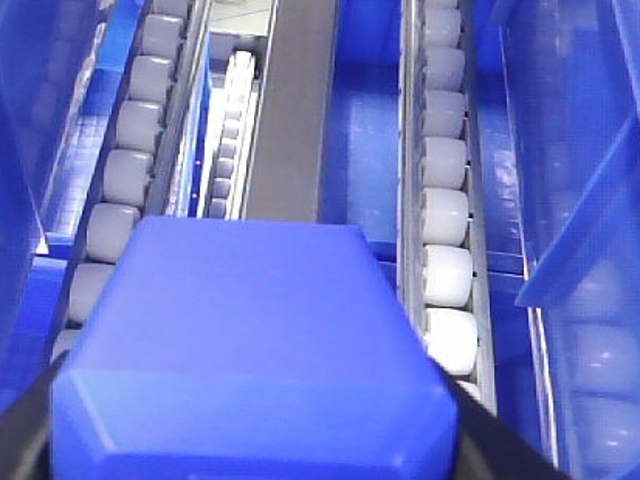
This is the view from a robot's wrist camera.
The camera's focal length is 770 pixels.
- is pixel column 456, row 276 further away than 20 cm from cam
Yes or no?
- yes
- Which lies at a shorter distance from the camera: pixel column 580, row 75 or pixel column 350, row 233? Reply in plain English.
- Pixel column 350, row 233 is in front.
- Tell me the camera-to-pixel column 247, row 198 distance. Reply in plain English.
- Roughly 36.8 cm.
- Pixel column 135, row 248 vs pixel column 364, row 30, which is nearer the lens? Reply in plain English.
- Pixel column 135, row 248, I think.
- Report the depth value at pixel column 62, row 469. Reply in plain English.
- Roughly 8.3 cm from the viewpoint.
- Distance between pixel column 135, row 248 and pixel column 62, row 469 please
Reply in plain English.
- Just about 5.0 cm.
